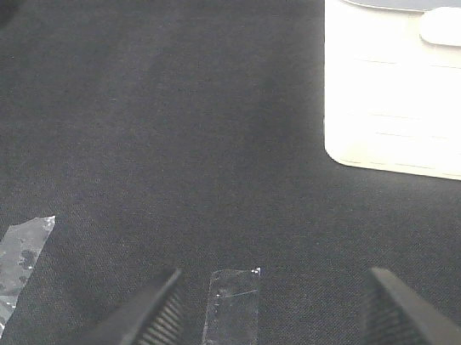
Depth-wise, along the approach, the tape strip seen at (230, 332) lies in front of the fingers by 187 millimeters.
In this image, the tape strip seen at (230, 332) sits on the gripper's left.
